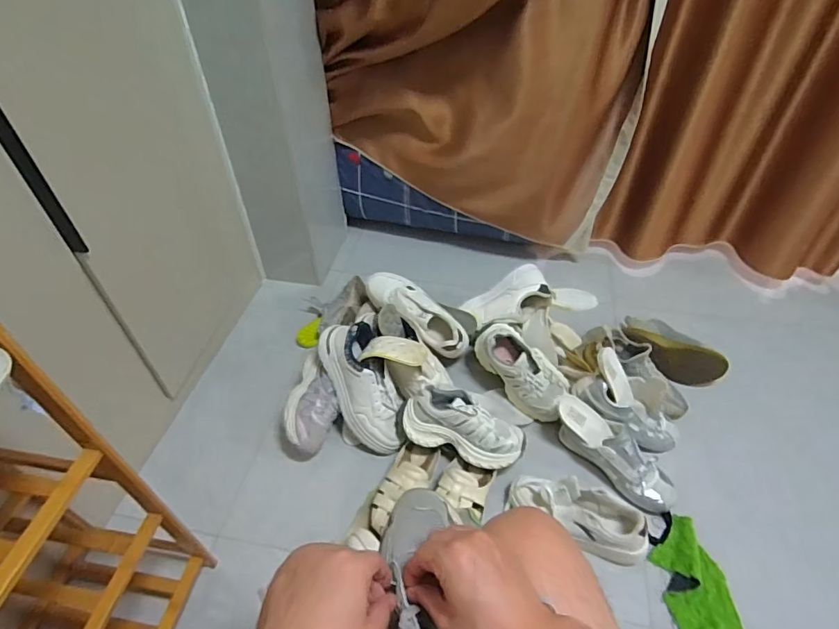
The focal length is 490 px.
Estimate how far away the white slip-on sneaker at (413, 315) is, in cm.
118.6
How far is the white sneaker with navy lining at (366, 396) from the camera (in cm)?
104.8
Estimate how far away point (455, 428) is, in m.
0.958
